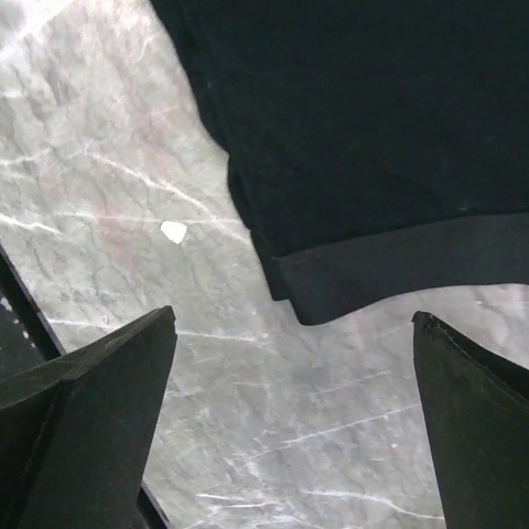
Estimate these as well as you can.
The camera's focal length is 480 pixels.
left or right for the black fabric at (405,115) Right, I think.
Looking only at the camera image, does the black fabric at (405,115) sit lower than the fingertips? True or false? False.
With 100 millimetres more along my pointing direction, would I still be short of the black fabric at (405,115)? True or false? false
